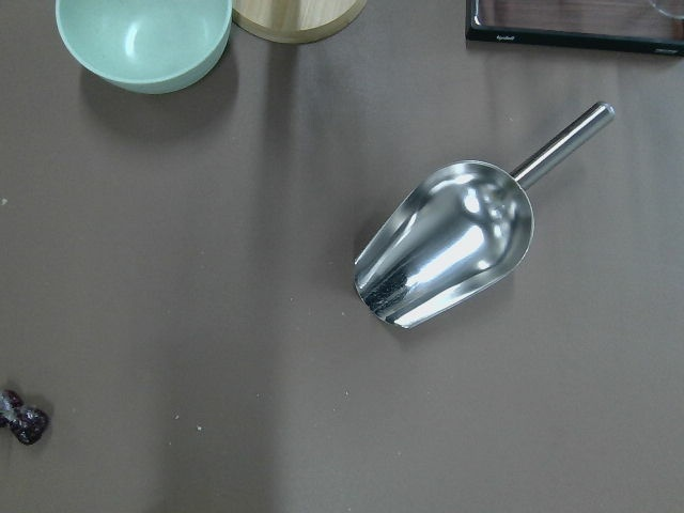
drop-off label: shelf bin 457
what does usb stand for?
universal serial bus
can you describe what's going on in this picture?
a shiny scoop with a straight handle is lying on a plain brownish-grey surface. along the top edge there's part of a pale green bowl, a round wooden item and a dark-framed object, all cut off by the frame. a small dark, glossy clump sits near the lower left edge.
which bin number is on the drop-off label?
457
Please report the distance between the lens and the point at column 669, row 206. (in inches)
16.8 in
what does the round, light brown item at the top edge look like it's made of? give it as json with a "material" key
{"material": "wood"}
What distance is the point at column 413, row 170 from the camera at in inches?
16.8 in
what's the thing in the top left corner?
a pale green bowl
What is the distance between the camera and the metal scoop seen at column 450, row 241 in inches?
15.4 in
